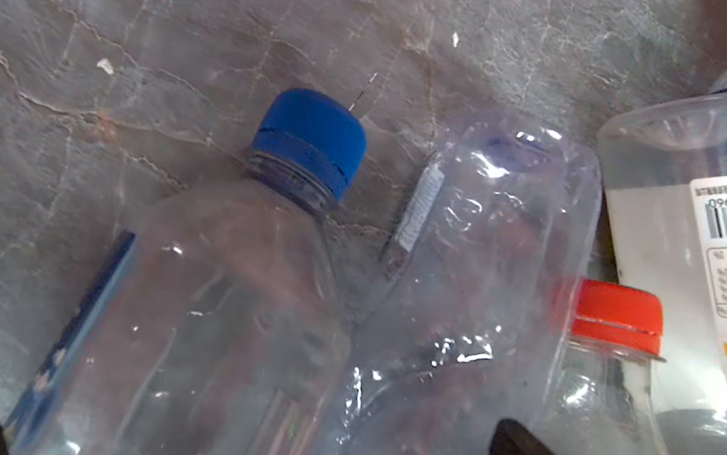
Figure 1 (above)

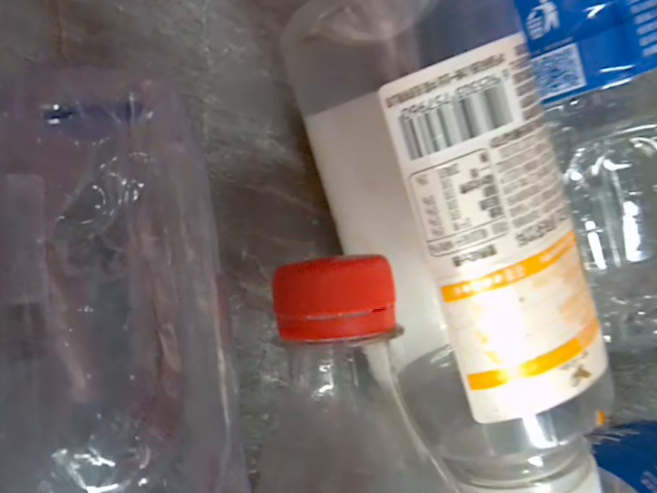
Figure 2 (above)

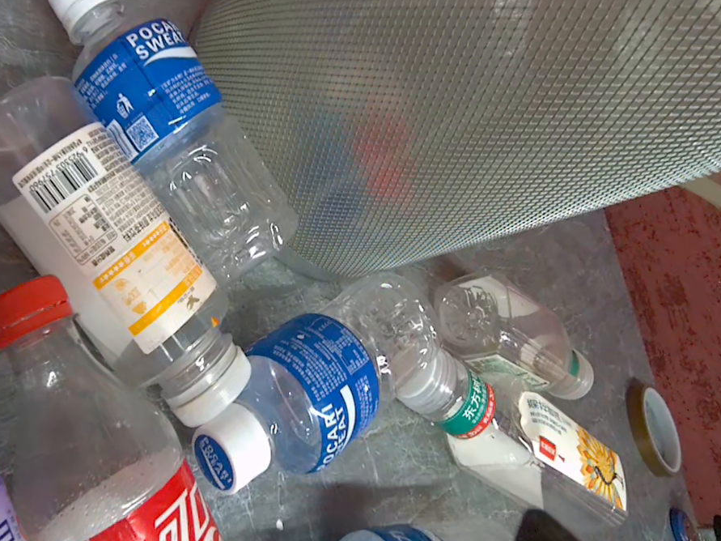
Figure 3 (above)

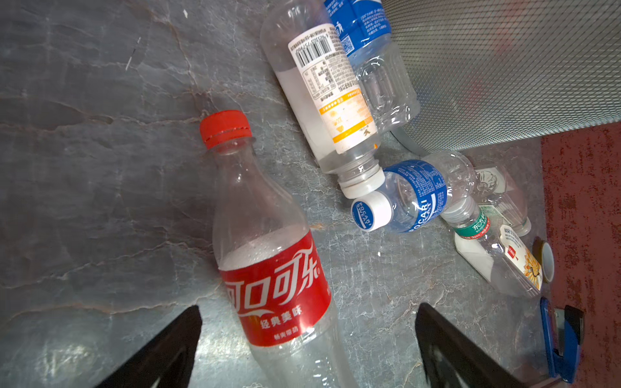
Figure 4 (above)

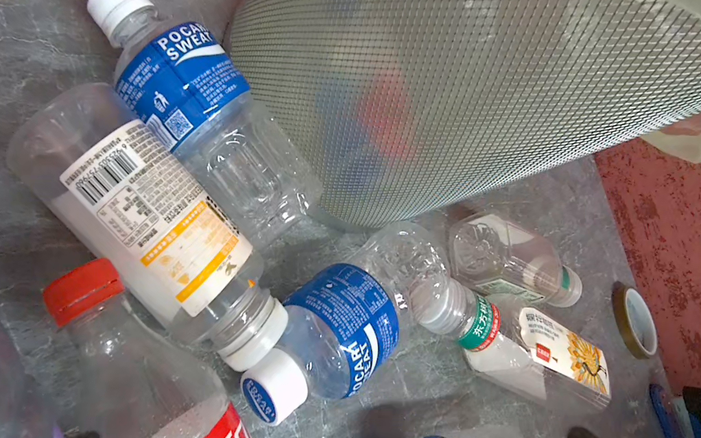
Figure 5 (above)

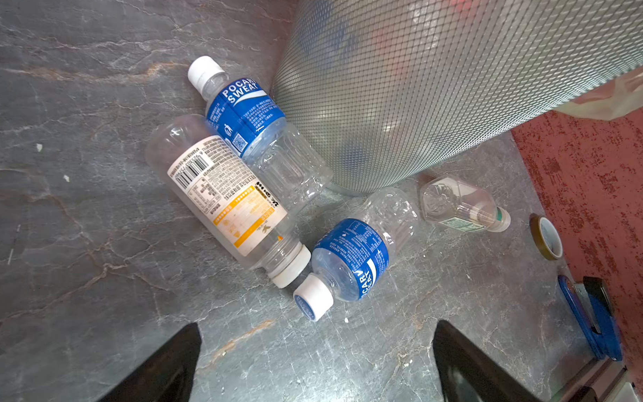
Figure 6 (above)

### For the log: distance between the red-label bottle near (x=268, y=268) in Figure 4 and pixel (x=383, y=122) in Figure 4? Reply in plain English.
~15.5 centimeters

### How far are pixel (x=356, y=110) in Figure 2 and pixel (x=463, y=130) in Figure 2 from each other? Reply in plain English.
2.5 centimeters

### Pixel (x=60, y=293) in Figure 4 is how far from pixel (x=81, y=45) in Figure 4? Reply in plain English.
That's roughly 13.7 centimeters.

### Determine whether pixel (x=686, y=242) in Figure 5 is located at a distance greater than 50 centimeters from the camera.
yes

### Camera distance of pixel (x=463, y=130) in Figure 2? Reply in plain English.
The camera is 15.6 centimeters from pixel (x=463, y=130) in Figure 2.

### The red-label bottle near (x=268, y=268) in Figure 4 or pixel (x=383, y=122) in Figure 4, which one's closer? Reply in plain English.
It looks like the red-label bottle near (x=268, y=268) in Figure 4 is nearer.

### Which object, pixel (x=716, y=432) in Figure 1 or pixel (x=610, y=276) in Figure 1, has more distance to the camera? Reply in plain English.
That would be pixel (x=610, y=276) in Figure 1.

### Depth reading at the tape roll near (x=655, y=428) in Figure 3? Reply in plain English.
The tape roll near (x=655, y=428) in Figure 3 sits about 71.9 centimeters away.

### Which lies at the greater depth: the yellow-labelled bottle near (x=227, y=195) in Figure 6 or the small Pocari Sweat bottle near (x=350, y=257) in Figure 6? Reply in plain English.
The small Pocari Sweat bottle, it's more distant.

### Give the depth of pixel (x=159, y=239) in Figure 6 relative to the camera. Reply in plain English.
Pixel (x=159, y=239) in Figure 6 sits about 19.6 centimeters away.

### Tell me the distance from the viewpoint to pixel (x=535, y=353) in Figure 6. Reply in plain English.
The depth is 39.2 centimeters.

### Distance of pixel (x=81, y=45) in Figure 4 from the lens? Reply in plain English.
About 13.3 centimeters.

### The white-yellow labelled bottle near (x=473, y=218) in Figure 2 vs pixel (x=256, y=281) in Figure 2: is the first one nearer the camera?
yes

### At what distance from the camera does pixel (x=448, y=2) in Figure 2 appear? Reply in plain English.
It's 15.5 centimeters away.

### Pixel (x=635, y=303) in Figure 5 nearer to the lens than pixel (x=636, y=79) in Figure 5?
no

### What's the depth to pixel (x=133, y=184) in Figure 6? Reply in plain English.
19.8 centimeters from the camera.

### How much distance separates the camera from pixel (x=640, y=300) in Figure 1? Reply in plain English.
18.4 centimeters.

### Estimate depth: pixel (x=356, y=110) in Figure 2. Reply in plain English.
About 16.0 centimeters.

